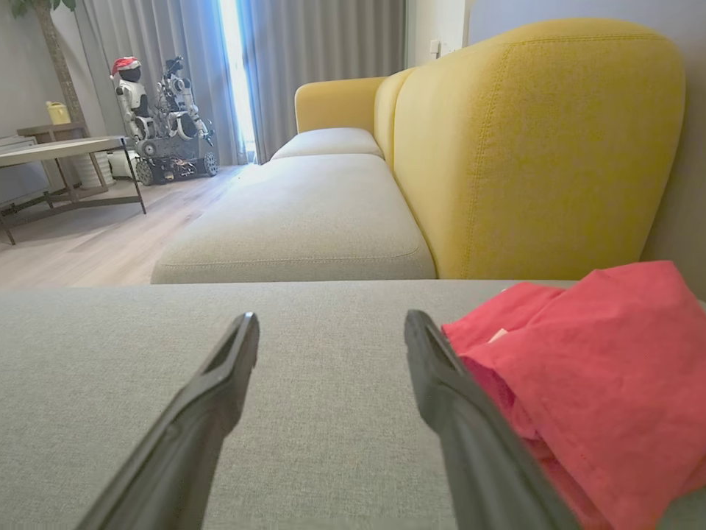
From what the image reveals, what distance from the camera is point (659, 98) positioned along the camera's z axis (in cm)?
51.0

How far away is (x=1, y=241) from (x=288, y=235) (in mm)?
2214

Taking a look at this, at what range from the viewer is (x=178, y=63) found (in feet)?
10.388

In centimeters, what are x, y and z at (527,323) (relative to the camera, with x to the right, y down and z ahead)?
(12.3, 4.2, 26.1)

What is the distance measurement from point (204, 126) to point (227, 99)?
18.31 inches

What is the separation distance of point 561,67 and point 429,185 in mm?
315

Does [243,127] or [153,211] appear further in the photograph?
[243,127]

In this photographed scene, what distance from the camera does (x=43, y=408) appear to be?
276mm

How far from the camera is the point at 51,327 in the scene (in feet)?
1.293

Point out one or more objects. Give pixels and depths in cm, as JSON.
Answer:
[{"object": "yellow backrest", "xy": [538, 148], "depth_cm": 53.6}]

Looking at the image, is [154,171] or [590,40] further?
[154,171]

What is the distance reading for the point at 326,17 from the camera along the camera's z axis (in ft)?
10.877

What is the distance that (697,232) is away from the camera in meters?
0.525

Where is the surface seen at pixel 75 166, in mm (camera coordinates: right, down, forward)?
(-2214, -791, 2764)

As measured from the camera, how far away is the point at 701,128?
20.42 inches

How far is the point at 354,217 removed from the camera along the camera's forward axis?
2.591ft

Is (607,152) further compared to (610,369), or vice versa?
(607,152)

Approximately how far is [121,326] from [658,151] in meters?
0.743
